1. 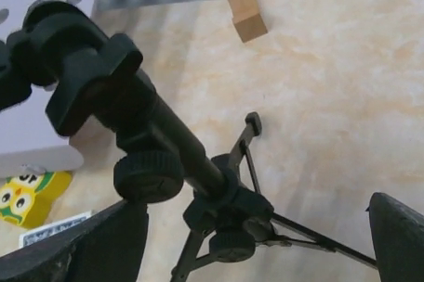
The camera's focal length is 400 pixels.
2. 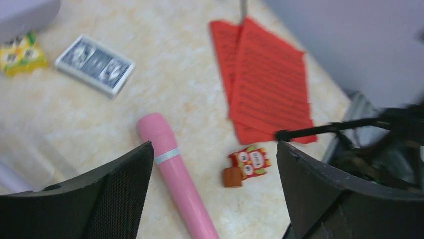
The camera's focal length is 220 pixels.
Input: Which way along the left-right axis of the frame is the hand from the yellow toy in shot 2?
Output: Right
